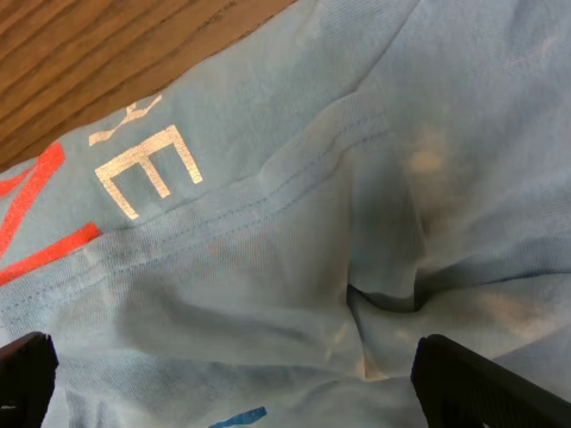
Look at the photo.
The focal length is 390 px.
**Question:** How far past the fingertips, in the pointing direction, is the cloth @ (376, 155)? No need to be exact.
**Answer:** Projected onto the approach axis, the distance from the fingertips to the cloth @ (376, 155) comes to 5 cm.

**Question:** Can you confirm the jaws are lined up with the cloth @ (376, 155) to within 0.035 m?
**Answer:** No.

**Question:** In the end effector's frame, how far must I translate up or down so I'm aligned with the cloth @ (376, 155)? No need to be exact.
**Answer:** The TCP, moving up or down in the tool frame to center on the cloth @ (376, 155), needs to go 4 cm up.

